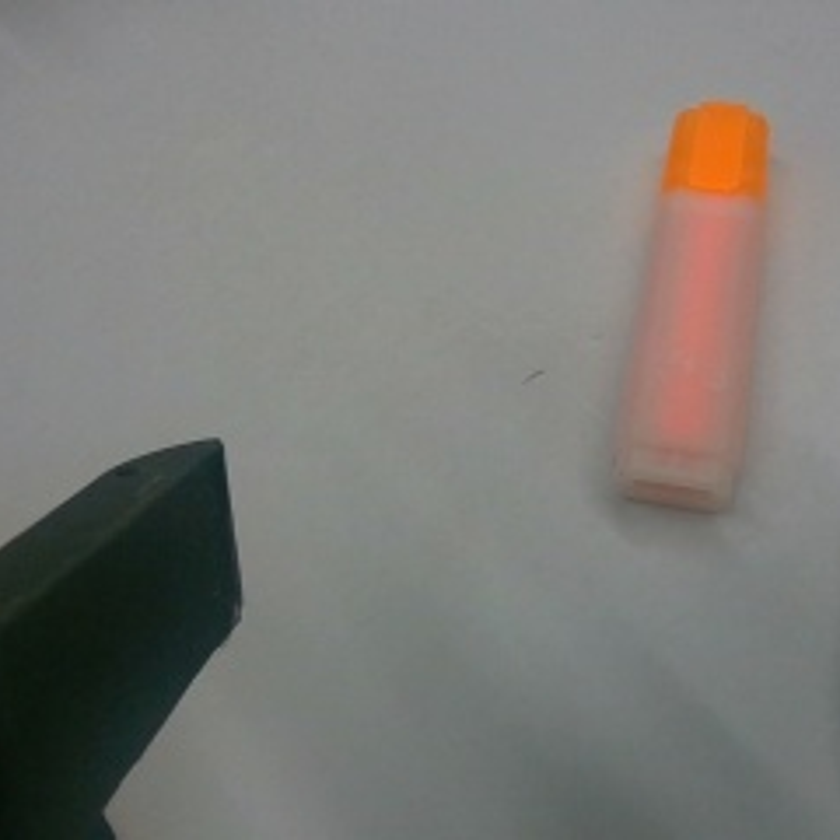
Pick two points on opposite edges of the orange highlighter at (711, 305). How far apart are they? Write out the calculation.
Actual span ~ 2.6 cm
Opposite edges: (643, 297), (758, 312)
Apparent span = sqrt((758 - 643)**2 + (312 - 297)**2) = 116 px
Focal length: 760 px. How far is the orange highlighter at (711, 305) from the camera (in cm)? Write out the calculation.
Depth = focal length * actual span / apparent span = 760 * 2.6 / 116 = 17.0 cm
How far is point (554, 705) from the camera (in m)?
0.138
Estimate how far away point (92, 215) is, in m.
0.220
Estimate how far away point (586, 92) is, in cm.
23.7
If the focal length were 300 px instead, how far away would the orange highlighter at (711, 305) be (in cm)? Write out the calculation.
Depth = focal length * actual span / apparent span = 300 * 2.6 / 116 = 6.7 cm
